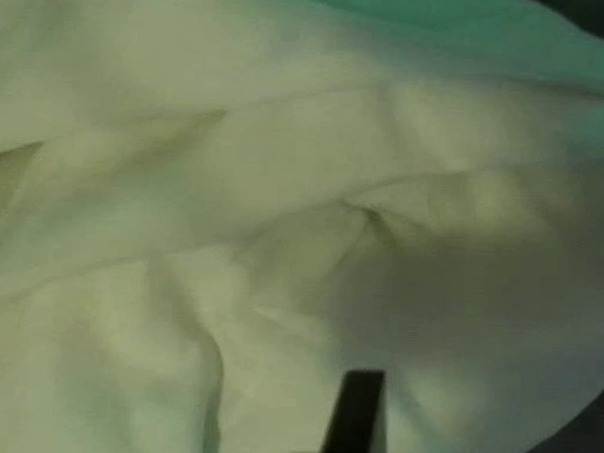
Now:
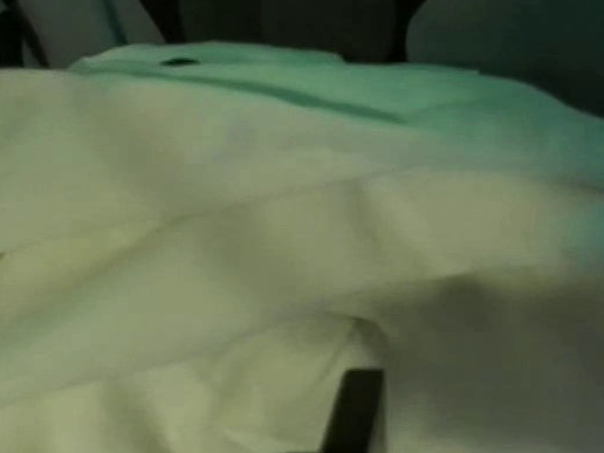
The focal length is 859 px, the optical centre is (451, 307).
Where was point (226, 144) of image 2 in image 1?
[269, 43]
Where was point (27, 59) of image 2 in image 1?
out of view
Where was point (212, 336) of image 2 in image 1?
[255, 218]
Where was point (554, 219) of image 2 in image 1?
[560, 120]
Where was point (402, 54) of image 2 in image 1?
out of view
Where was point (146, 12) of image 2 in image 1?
out of view
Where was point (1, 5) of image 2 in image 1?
out of view
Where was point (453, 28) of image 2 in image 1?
out of view
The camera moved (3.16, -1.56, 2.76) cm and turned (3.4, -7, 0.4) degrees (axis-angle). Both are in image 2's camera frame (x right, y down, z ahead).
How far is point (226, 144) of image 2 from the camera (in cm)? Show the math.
In image 1: (269, 43)
Lens distortion: small
Corrected for the turn = (269, 43) rotated by (-3.4, 7, -0.4) degrees = (377, 103)
Disparity in x = 377 − 226 = 151 px
Pixels from centre = 377 − 451 = -74 px
Depth = (focal length × move right − pixels from centre × move ahead) ÷ disparity = (859 × 3.16 − (-74) × 2.76) ÷ 151 = (2714.44 − (-204.24)) ÷ 151 = 2918.68 ÷ 151 = 19.3 cm
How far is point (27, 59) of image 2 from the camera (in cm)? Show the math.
In image 1: out of view, so can't triangulate
Depth ≈ 30.5 cm
